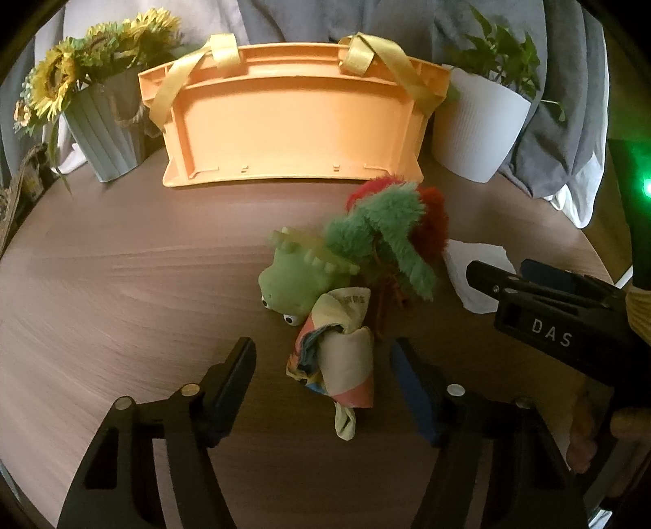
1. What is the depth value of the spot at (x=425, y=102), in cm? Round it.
Approximately 17 cm.
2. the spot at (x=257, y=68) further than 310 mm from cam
No.
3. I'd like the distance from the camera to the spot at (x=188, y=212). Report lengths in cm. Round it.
Approximately 21 cm.
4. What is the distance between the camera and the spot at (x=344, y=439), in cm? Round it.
Approximately 10 cm.
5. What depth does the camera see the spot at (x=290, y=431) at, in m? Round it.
Approximately 0.11 m.
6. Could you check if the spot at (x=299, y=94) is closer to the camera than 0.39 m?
Yes.
